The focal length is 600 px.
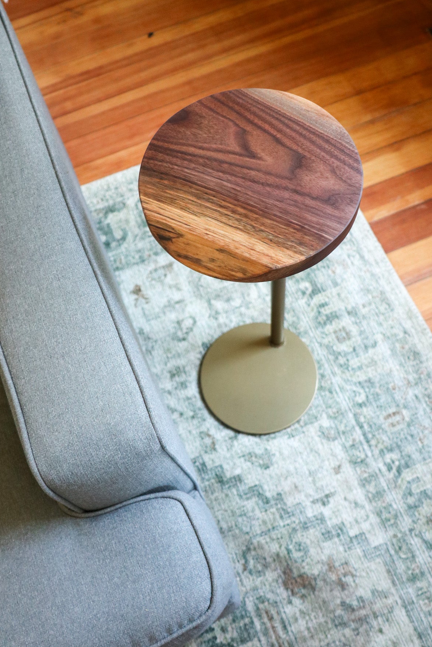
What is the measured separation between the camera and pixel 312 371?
1347 mm

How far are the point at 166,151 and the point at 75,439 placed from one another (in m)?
0.46

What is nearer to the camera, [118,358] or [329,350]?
[118,358]

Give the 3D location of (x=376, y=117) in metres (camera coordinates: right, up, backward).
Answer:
(0.45, 0.58, -1.68)

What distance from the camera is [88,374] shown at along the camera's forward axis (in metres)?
0.80

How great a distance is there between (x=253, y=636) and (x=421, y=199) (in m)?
1.11

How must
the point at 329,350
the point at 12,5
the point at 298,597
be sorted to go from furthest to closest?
the point at 12,5 > the point at 329,350 > the point at 298,597

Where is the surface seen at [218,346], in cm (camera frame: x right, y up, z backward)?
(1, -5, -140)

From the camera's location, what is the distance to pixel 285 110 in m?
0.95

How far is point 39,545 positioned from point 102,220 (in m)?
0.94

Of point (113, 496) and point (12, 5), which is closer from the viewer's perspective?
point (113, 496)

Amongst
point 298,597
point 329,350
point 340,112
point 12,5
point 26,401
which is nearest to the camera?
point 26,401

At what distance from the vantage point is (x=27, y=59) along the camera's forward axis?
1.94 meters

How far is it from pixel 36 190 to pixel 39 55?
48.6 inches

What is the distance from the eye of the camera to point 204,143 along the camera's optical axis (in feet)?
3.05

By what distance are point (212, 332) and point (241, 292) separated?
0.12 meters

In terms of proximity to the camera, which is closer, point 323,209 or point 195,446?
point 323,209

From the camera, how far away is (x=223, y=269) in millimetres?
833

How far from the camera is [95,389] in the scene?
2.59 ft

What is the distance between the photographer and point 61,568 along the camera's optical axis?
85 cm

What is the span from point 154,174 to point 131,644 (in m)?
0.67

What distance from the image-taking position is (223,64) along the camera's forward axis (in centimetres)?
183

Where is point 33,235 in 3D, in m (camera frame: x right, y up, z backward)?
(-0.27, 0.13, -0.89)
